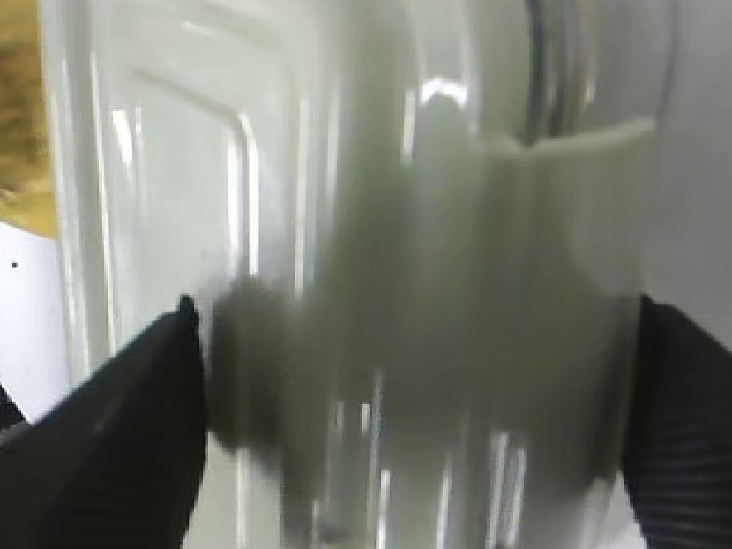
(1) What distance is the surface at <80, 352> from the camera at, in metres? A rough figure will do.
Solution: 0.16m
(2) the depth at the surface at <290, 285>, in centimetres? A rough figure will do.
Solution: 10cm
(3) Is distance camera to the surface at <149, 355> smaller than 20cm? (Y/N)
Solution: Y
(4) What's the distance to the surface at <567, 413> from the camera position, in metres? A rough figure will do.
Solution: 0.10m
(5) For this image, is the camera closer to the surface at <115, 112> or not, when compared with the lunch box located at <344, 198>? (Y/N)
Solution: N
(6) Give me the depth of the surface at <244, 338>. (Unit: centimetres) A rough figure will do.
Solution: 11cm
